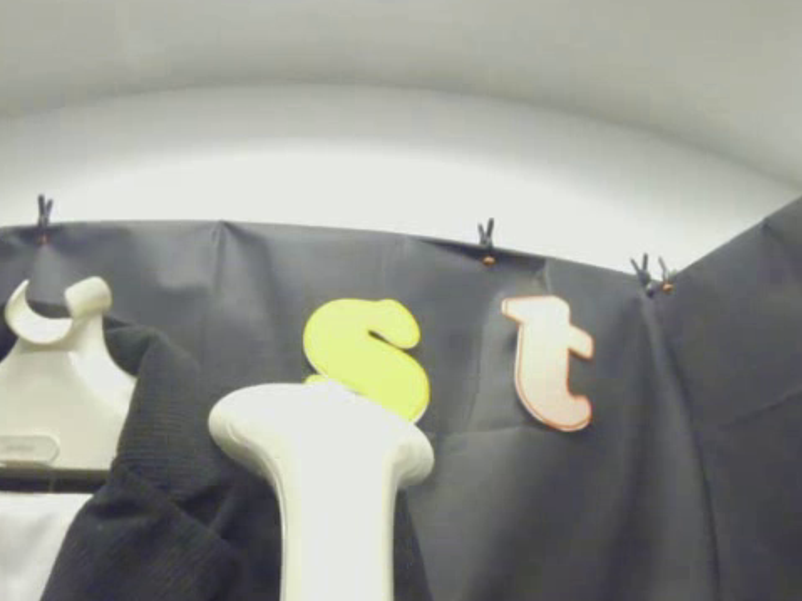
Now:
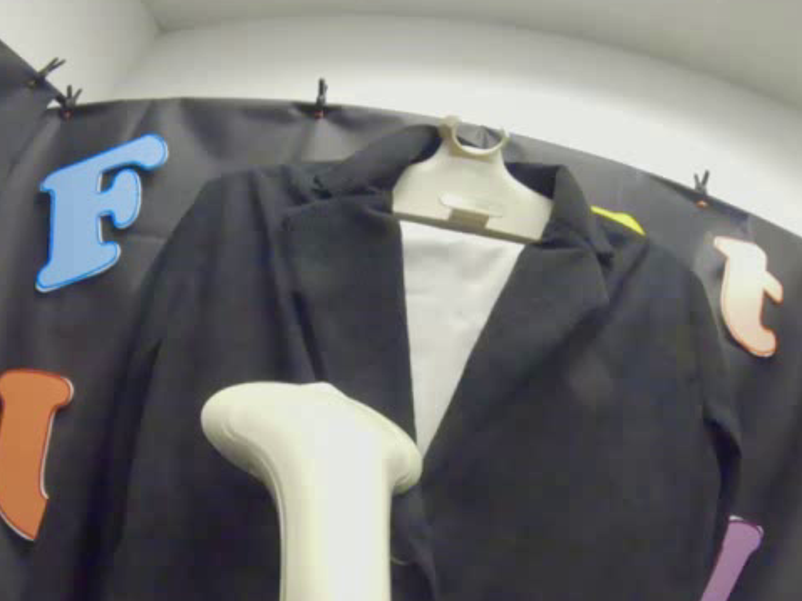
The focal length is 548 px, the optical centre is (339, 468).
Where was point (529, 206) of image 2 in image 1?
[107, 413]
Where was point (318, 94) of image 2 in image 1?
[41, 214]
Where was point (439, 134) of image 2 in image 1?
[7, 323]
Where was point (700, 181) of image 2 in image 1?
[484, 233]
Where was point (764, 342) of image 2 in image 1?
[575, 412]
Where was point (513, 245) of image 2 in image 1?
[70, 494]
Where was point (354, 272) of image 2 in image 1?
out of view
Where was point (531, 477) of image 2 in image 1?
out of view
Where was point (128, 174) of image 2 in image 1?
out of view
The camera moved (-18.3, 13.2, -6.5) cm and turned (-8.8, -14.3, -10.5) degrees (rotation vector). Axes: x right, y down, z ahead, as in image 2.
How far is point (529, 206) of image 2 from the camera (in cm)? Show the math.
Match in image 1: (107, 413)
Lens distortion: too large to triangulate
Depth by eye ~ 35.0 cm
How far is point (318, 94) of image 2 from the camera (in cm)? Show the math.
Match in image 1: (41, 214)
Lens distortion: too large to triangulate
Depth by eye ~ 85.0 cm
